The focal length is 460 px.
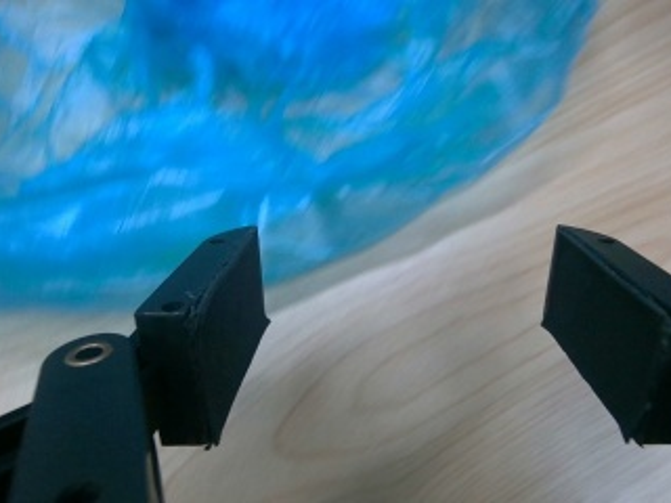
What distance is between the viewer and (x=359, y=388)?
127mm

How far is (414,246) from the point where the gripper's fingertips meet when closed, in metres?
0.034

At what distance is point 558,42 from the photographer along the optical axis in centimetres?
18.1

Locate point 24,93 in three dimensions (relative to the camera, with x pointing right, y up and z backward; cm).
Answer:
(-12.0, 6.1, -18.3)

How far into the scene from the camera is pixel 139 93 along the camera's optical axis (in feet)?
0.599

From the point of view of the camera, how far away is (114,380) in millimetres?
64

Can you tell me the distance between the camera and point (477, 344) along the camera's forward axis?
0.425 feet

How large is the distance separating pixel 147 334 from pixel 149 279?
82 mm

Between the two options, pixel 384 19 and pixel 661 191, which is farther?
pixel 384 19

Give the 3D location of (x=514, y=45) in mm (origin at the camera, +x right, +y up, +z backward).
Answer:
(74, 86, -182)

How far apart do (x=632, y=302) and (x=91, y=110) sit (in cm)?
18.7

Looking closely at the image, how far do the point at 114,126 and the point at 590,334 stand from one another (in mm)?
171

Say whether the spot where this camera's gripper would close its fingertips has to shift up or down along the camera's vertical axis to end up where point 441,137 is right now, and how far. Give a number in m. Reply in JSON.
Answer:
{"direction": "up", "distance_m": 0.048}

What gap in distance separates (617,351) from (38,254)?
0.166 m

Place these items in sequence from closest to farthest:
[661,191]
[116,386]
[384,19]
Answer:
[116,386] < [661,191] < [384,19]

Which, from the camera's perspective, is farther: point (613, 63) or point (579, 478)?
point (613, 63)

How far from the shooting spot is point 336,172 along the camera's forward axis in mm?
160

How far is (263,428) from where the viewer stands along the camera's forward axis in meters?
0.126

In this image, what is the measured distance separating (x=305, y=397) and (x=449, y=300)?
2.01 inches

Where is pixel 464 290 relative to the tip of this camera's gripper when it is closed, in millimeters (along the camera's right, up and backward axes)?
(21, -6, -26)

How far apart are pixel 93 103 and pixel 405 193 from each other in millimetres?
124

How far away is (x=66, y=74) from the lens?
18.7 cm

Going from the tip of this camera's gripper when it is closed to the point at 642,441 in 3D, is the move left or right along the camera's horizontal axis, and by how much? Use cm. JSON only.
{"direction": "right", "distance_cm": 3.1}

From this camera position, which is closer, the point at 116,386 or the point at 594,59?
the point at 116,386

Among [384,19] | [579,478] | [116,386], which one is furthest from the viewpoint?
[384,19]

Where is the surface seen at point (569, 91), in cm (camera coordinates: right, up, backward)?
(9.1, 6.2, -16.9)

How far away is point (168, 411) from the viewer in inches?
3.04
